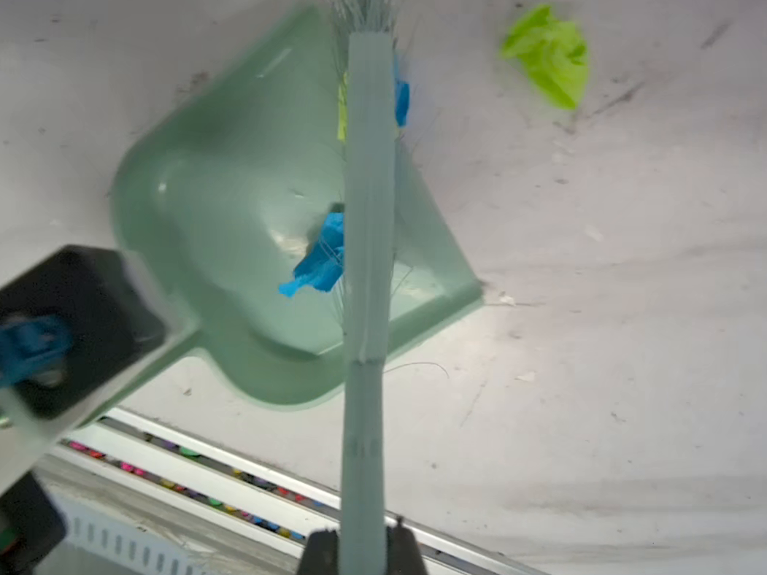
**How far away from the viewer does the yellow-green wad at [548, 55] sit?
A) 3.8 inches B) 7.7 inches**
B) 7.7 inches

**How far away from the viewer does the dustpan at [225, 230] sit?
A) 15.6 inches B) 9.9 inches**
B) 9.9 inches

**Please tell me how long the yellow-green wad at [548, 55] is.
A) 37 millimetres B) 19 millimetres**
A) 37 millimetres

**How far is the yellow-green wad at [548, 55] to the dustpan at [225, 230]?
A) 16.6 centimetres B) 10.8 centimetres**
A) 16.6 centimetres

